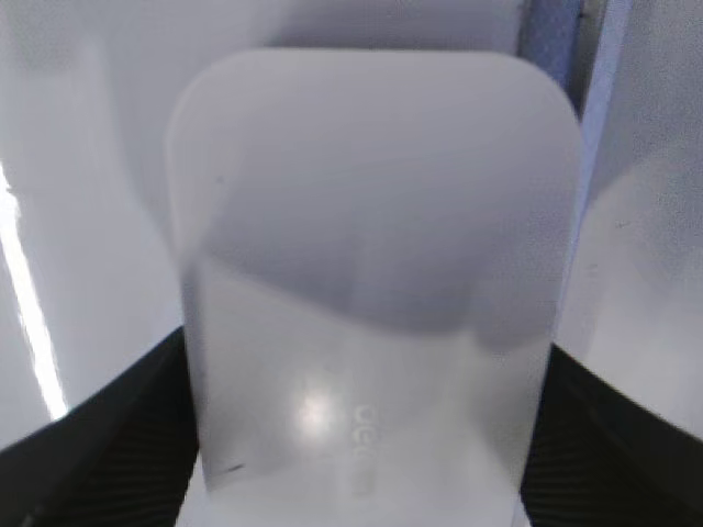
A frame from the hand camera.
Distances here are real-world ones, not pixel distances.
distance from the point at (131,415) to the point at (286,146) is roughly 4.8 cm
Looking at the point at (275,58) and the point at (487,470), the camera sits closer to the point at (275,58).
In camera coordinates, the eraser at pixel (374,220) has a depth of 8.8 cm.
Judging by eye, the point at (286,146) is 8.4 cm from the camera.
